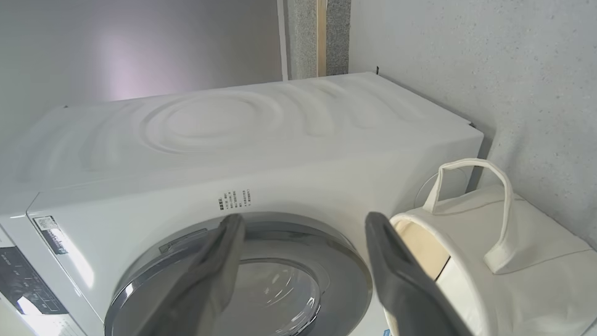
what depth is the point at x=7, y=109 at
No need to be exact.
112 centimetres
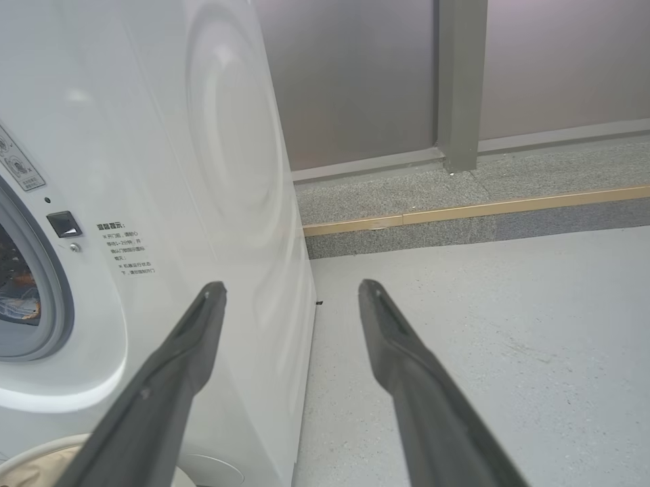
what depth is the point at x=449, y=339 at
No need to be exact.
73 centimetres
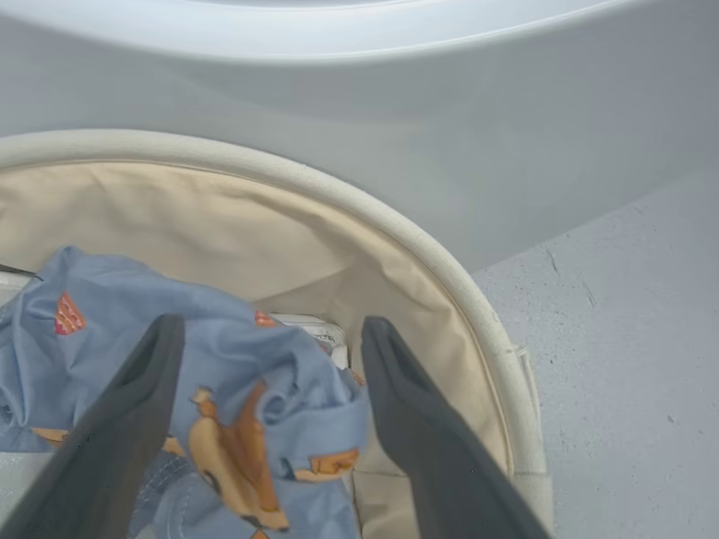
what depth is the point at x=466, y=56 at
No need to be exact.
17 centimetres
